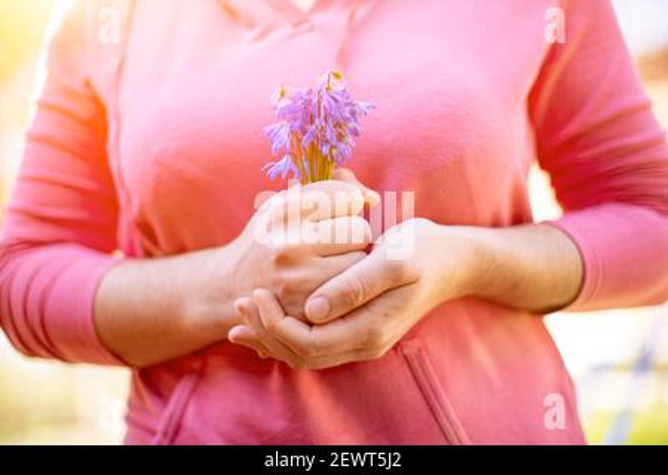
Is the bouquet of purple flowers at a shallower depth than the spot at pixel (63, 116)?
a. No
b. Yes
-> b.
So how far away from us is the spot at pixel (597, 5) in this picture?
a. 1.29 m
b. 0.79 m
c. 0.48 m
d. 0.29 m
-> b.
how far the spot at pixel (440, 368) from the bouquet of purple flowers at (313, 129)
a. 0.19 m
b. 0.35 m
-> a.
How far away does the spot at pixel (440, 368) sit from the point where this was shot?
a. 0.50 m
b. 0.76 m
c. 0.33 m
-> b.
Does the spot at pixel (159, 397) lie beyond 1 m of the camera?
a. No
b. Yes
-> a.
